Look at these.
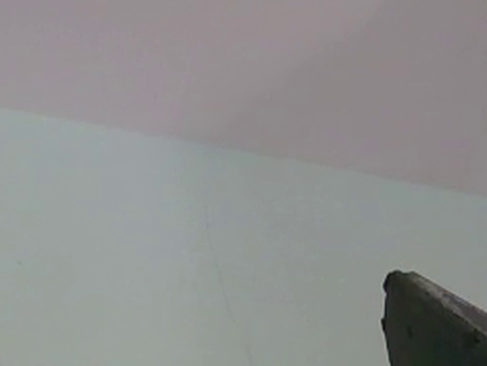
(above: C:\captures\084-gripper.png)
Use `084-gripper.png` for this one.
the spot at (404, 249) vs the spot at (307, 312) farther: The spot at (404, 249).
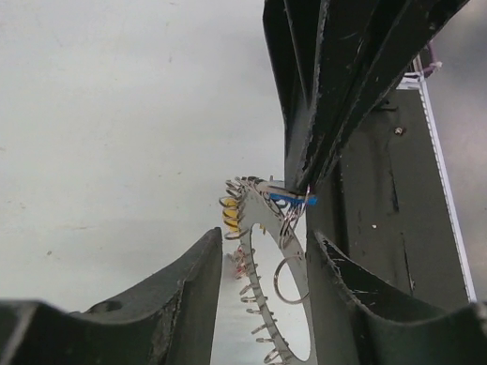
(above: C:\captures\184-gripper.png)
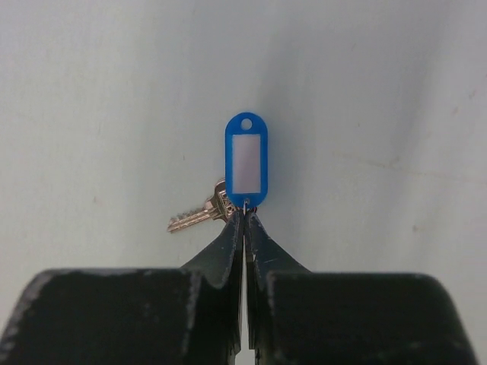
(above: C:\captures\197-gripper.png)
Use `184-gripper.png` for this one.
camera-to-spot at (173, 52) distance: 0.480 meters.
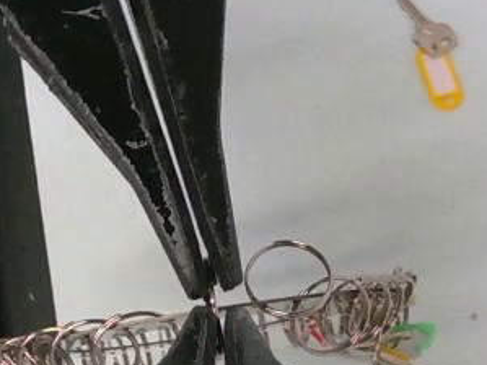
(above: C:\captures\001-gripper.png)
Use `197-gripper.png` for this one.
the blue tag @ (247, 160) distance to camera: 0.147 meters.
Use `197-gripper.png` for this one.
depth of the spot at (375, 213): 0.153 meters.
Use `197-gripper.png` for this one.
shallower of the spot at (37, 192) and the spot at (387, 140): The spot at (387, 140).
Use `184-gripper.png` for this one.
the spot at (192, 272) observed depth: 0.098 meters.
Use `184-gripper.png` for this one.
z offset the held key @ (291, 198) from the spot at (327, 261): 0.050 meters.
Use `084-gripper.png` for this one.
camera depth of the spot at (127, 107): 0.782 meters.
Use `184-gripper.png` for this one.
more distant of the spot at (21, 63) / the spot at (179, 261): The spot at (21, 63).
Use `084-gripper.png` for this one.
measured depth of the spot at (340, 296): 0.674 meters.
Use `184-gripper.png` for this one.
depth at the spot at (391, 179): 0.408 meters.
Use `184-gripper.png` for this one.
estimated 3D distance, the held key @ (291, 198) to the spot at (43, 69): 0.421 meters.
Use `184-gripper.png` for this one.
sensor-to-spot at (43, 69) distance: 0.455 meters.
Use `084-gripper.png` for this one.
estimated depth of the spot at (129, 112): 0.787 meters.
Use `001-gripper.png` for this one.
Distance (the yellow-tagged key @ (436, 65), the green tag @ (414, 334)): 0.177 meters.
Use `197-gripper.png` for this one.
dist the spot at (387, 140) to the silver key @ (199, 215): 0.105 meters.
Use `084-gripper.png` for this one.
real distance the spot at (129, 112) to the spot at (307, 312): 0.294 meters.
